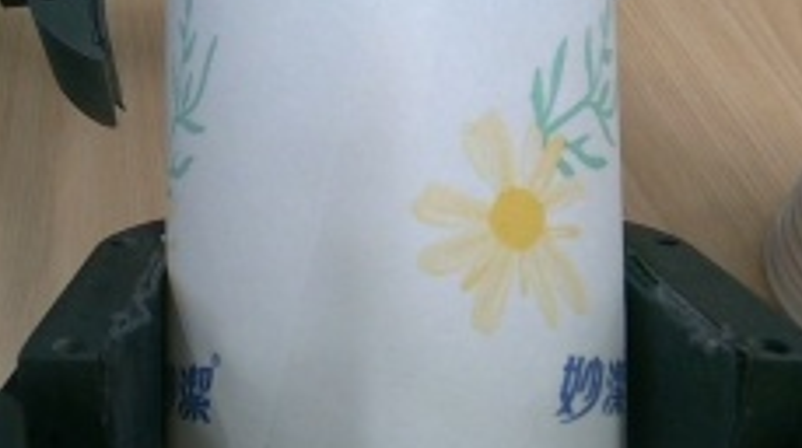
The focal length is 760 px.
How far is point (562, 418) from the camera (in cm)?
7.3
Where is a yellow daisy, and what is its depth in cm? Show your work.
Location: (502, 250)
Edges: (496, 113), (502, 316)
Size in the image = √((502 - 496)² + (316 - 113)²) = 203 px
Real size ≈ 1.9 cm
Depth = focal length × real size / size in the image = 760 × 1.9 / 203 = 7.1 cm
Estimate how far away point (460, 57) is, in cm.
6.9
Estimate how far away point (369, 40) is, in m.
0.069
